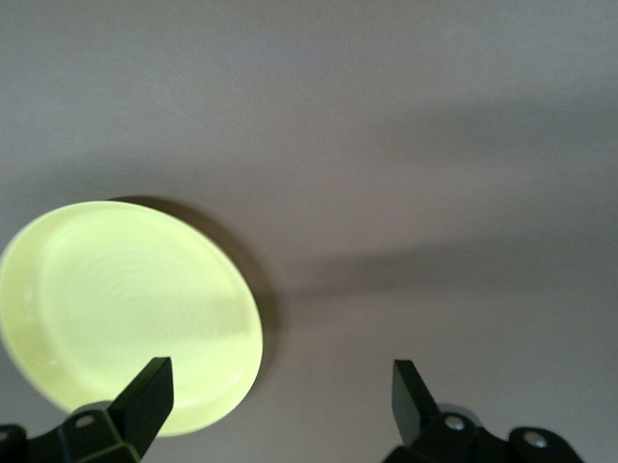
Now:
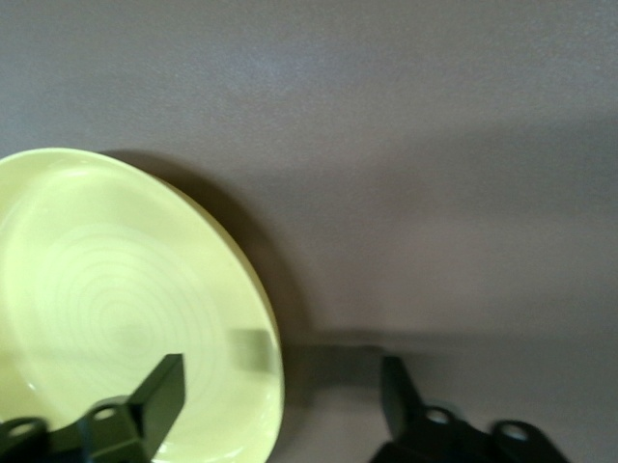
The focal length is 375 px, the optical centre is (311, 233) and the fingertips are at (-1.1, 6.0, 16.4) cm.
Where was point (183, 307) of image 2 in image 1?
[186, 295]
